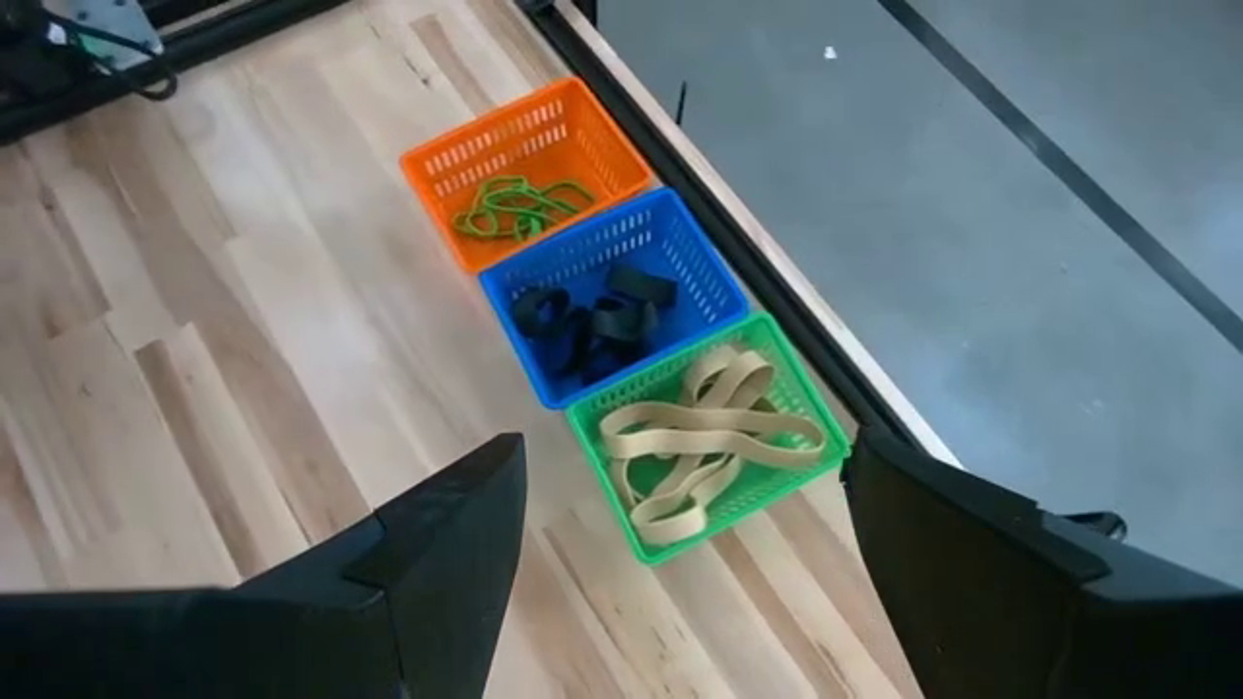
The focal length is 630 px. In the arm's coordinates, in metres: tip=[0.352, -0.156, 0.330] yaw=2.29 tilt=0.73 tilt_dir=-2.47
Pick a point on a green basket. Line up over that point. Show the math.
Green basket: pixel (816, 437)
Spot straight below the gripper: (628, 565)
Gap right in the picture ≈ 0.124 m
Gap up in the picture ≈ 0.080 m
Picture right, in the arm's axes = (cos(yaw), sin(yaw)) = (cos(2.29), sin(2.29)) = (-0.659, 0.752)
Picture up, in the arm's axes = (-sin(yaw), cos(yaw)) = (-0.752, -0.659)
Move = gap right × picture right + gap up × picture up = 0.124 × (-0.659, 0.752) + 0.080 × (-0.752, -0.659) = (-0.142, 0.041) m
Goal = tip + move = (0.352, -0.156) + (-0.142, 0.041) = (0.210, -0.115) m
Length of the move = √((-0.142)² + 0.041²) = 0.148 m
Lined up before moving (within 0.02 m)? 0.148 ≥ 0.02, so no
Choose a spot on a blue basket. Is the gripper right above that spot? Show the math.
Blue basket: pixel (661, 239)
Spot straight below the gripper: (628, 565)
Gap right in the picture ≈ 0.023 m
Gap up in the picture ≈ 0.239 m
Picture right, in the arm's axes = (cos(yaw), sin(yaw)) = (cos(2.29), sin(2.29)) = (-0.659, 0.752)
Picture up, in the arm's axes = (-sin(yaw), cos(yaw)) = (-0.752, -0.659)
Move = gap right × picture right + gap up × picture up = 0.023 × (-0.659, 0.752) + 0.239 × (-0.752, -0.659) = (-0.195, -0.140) m
Goal = tip + move = (0.352, -0.156) + (-0.195, -0.140) = (0.157, -0.296) m
Length of the move = √((-0.195)² + (-0.140)²) = 0.240 m
Lined up (within 0.02 m)? 0.240 ≥ 0.02, so no
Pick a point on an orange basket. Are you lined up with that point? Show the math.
Orange basket: pixel (521, 140)
Spot straight below the gripper: (628, 565)
Gap right in the picture ≈ -0.088 m
Gap up in the picture ≈ 0.319 m
Picture right, in the arm's axes = (cos(yaw), sin(yaw)) = (cos(2.29), sin(2.29)) = (-0.659, 0.752)
Picture up, in the arm's axes = (-sin(yaw), cos(yaw)) = (-0.752, -0.659)
Move = gap right × picture right + gap up × picture up = -0.088 × (-0.659, 0.752) + 0.319 × (-0.752, -0.659) = (-0.182, -0.276) m
Goal = tip + move = (0.352, -0.156) + (-0.182, -0.276) = (0.170, -0.432) m
Length of the move = √((-0.182)² + (-0.276)²) = 0.331 m
Lined up (within 0.02 m)? 0.331 ≥ 0.02, so no
